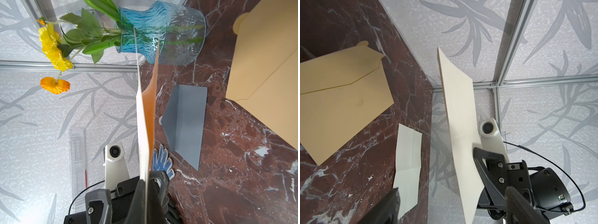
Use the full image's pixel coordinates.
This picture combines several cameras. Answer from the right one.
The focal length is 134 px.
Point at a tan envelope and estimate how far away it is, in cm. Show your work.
Position in the image: (324, 103)
Edges: (311, 59), (364, 128)
Size in the image = sqrt((364 - 311)^2 + (128 - 59)^2) = 87 px
True size ≈ 13.9 cm
Depth = focal length * true size / size in the image = 134 * 13.9 / 87 = 21.4 cm
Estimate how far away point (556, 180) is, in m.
0.23
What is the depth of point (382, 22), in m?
0.34
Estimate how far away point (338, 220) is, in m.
0.22
